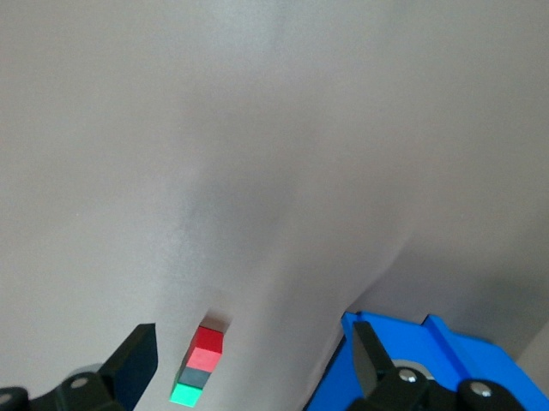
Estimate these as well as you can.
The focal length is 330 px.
Query: Distance-wise, which is closer to the fingertips: the red cube at (x=208, y=348) or the empty blue bin at (x=447, y=338)?
Result: the red cube
Query: To get the green cube at (x=186, y=395) straight ahead of the gripper, up or down in its camera view?
Result: down
Query: What distance is the black cube at (x=193, y=377) from the robot's fingertips?
Result: 31.7 centimetres
